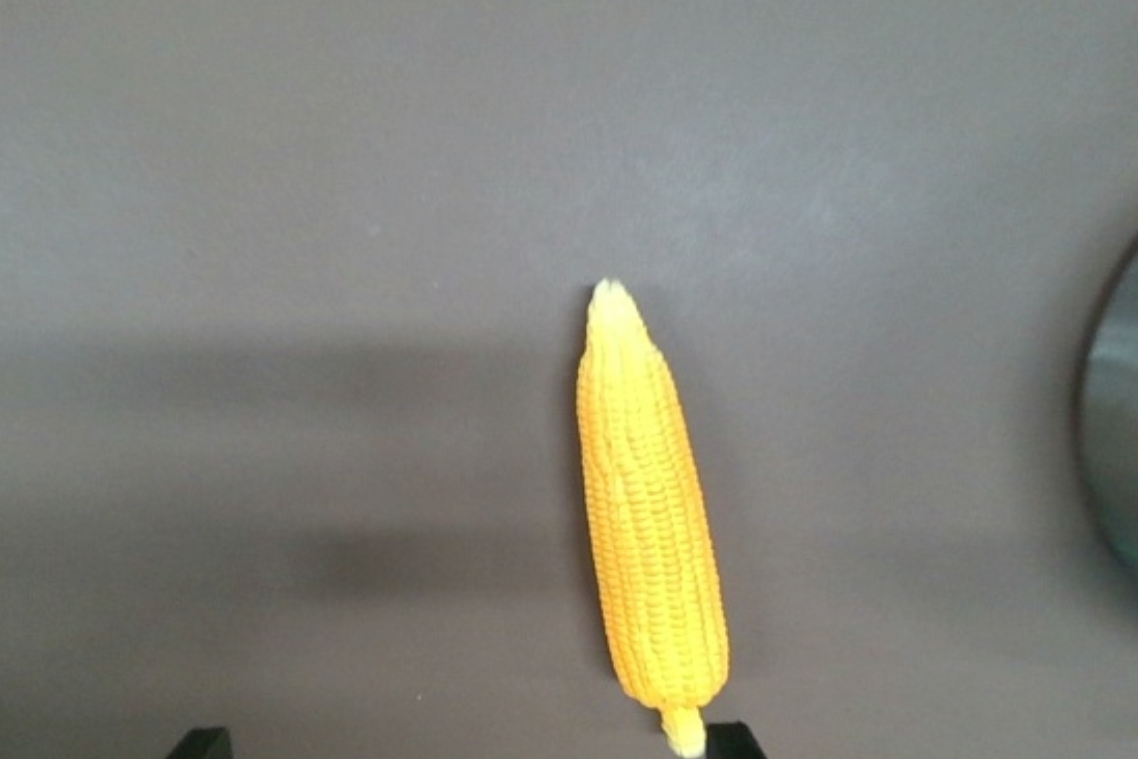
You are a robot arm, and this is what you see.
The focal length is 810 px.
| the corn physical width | 4.8 centimetres |
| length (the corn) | 20.8 centimetres |
